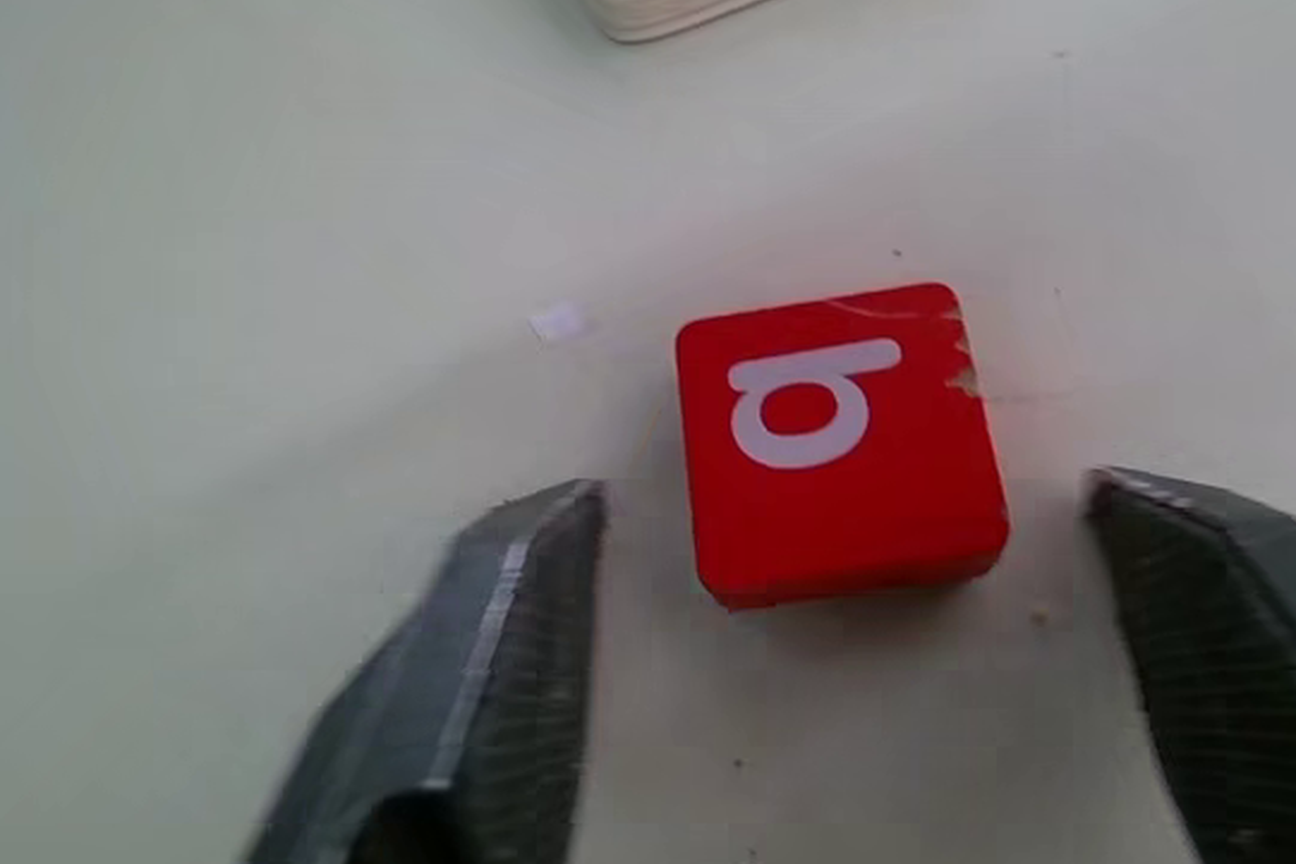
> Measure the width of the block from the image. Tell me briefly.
Looks like 3.1 cm.
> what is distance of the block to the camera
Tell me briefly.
The depth is 9.8 cm.
